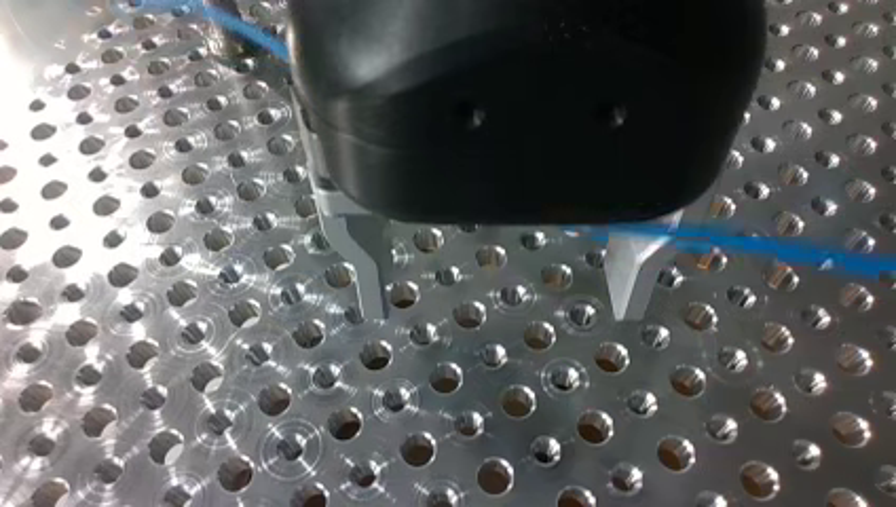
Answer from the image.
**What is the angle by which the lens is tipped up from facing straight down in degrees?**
33

